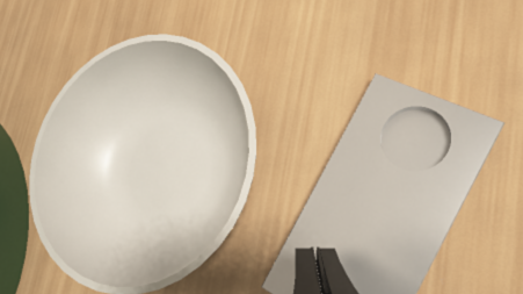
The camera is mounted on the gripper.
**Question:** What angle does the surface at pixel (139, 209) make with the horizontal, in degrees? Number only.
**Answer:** 0

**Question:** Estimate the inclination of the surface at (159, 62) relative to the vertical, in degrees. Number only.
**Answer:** 31

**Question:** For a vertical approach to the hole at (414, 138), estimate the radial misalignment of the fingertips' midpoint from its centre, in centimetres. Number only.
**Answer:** 5.6

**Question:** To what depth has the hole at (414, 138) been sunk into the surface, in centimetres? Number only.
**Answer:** 0.4

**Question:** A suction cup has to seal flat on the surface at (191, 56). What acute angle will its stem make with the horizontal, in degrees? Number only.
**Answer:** 24

